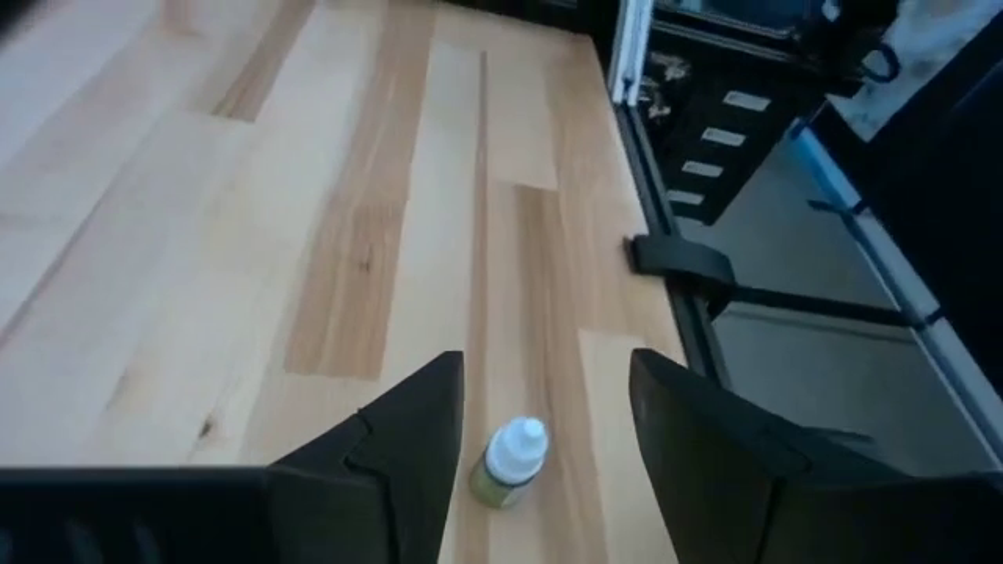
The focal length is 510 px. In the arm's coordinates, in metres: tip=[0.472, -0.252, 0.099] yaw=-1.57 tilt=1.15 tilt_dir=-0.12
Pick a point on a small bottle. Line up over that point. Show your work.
Small bottle: at (510, 464)
Where the gripper would land: (464, 529)
Offset right in the picture: about 0.007 m
Offset up in the picture: about 0.008 m
Picture right, in the arm's axes = (cos(yaw), sin(yaw)) = (cos(-1.57), sin(-1.57)) = (0.001, -1.000)
Picture up, in the arm's axes = (-sin(yaw), cos(yaw)) = (1.000, 0.001)
Move = offset right * picture right + offset up * picture up = 0.007 * (0.001, -1.000) + 0.008 * (1.000, 0.001) = (0.008, -0.007) m
Target = tip + move = (0.472, -0.252) + (0.008, -0.007) = (0.480, -0.259) m
Length of the move = sqrt(0.008^2 + (-0.007)^2) = 0.011 m
Lined up to begin with (within 0.02 m)? 0.011 < 0.02, so yes
